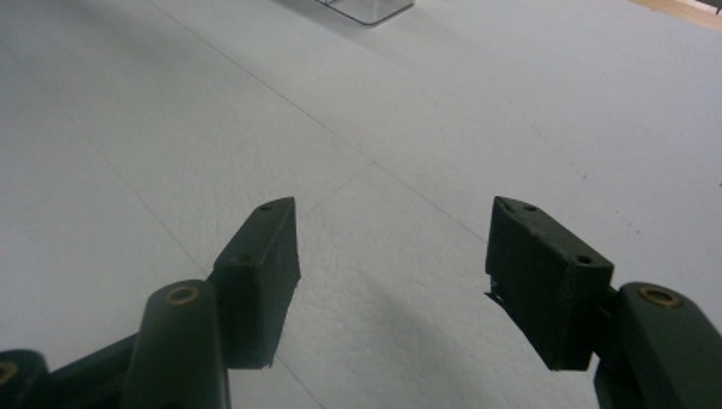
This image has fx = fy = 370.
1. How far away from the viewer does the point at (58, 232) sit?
152 mm
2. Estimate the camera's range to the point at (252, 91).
213 mm
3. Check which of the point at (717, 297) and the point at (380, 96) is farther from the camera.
the point at (380, 96)
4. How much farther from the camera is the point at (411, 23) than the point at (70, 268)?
127 mm
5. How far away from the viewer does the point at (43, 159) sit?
175 mm
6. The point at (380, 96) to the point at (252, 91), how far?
74 mm
